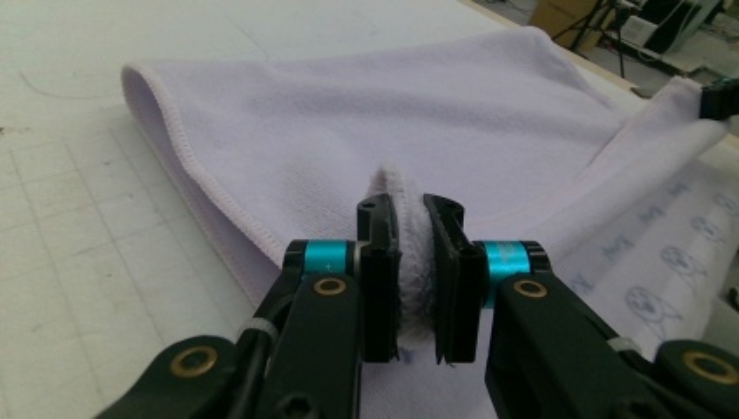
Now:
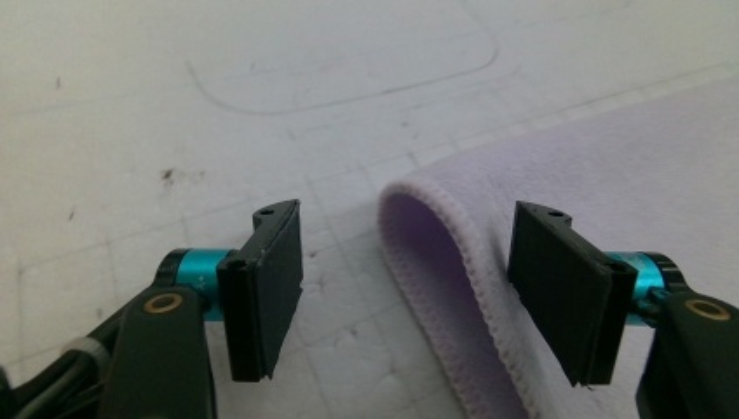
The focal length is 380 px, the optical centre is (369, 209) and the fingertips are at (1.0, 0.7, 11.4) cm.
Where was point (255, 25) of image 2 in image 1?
[79, 51]
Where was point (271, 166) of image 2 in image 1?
[82, 123]
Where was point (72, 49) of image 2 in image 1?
out of view
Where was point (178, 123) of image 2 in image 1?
[9, 103]
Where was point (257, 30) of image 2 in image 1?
[80, 54]
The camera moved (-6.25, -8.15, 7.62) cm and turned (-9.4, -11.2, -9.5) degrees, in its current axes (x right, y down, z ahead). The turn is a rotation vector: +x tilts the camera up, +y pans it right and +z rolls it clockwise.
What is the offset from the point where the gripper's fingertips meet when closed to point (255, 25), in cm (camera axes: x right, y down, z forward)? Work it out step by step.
Match in image 1: (79, 51)
Lens distortion: small
With the camera's turn undone = (79, 51) rotated by (9.4, 11.2, 9.5) degrees = (195, -44)
Parallax in y = -44 − 25 = -69 px
Pixels from centre = -44 − 209 = -253 px
Depth = (focal length × move down − pixels from centre × move ahead) ÷ parallax = (380 × (-8.15) − (-253) × 7.62) ÷ (-69) = (-3097 − (-1927.86)) ÷ (-69) = -1169.14 ÷ (-69) = 16.9 cm
Right of the camera = (x − centre x) × depth ÷ focal length = (255 − 369) × 16.9 ÷ 380 = -5.1 cm
Down from the camera = (y − centre y) × depth ÷ focal length = (25 − 209) × 16.9 ÷ 380 = -8.2 cm
From the fingertips = (right, down, depth) − fingertips = (-5.1, -8.2, 16.9) − (1.0, 0.7, 11.4) = (-6.1, -8.9, 5.5) cm
Would the fingertips close on that exact spot? no
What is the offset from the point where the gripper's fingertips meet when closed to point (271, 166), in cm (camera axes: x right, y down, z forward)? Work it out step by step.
Match in image 1: (82, 123)
Lens distortion: small
With the camera's turn undone = (82, 123) rotated by (9.4, 11.2, 9.5) degrees = (193, 30)
Parallax in y = 30 − 166 = -136 px
Pixels from centre = 30 − 209 = -179 px
Depth = (focal length × move down − pixels from centre × move ahead) ÷ parallax = (380 × (-8.15) − (-179) × 7.62) ÷ (-136) = (-3097 − (-1363.98)) ÷ (-136) = -1733.02 ÷ (-136) = 12.7 cm
Right of the camera = (x − centre x) × depth ÷ focal length = (271 − 369) × 12.7 ÷ 380 = -3.3 cm
Down from the camera = (y − centre y) × depth ÷ focal length = (166 − 209) × 12.7 ÷ 380 = -1.4 cm
From the fingertips = (right, down, depth) − fingertips = (-3.3, -1.4, 12.7) − (1.0, 0.7, 11.4) = (-4.3, -2.1, 1.3) cm
Would the fingertips close on that exact spot? no
